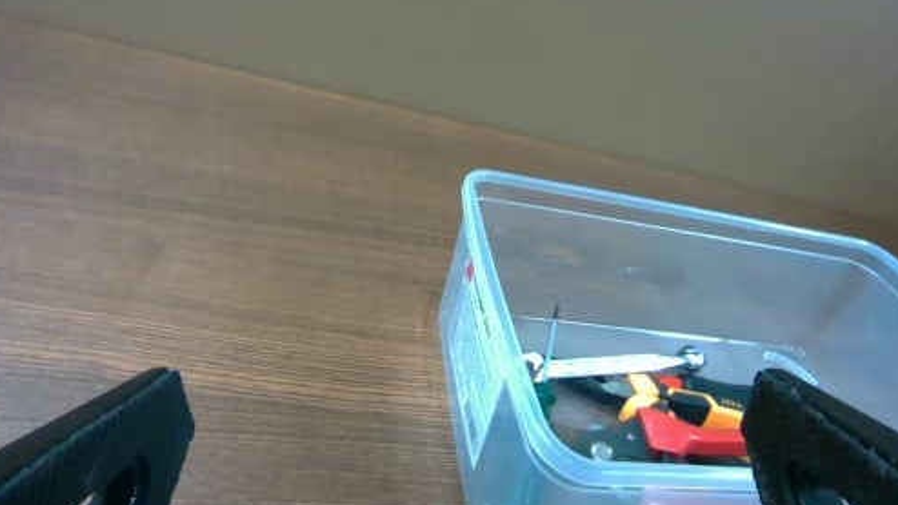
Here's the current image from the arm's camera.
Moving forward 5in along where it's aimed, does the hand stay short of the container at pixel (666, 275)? yes
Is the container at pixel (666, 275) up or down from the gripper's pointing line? down
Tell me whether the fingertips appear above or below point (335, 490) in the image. above
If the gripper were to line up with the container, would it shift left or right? right
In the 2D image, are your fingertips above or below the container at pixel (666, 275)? below
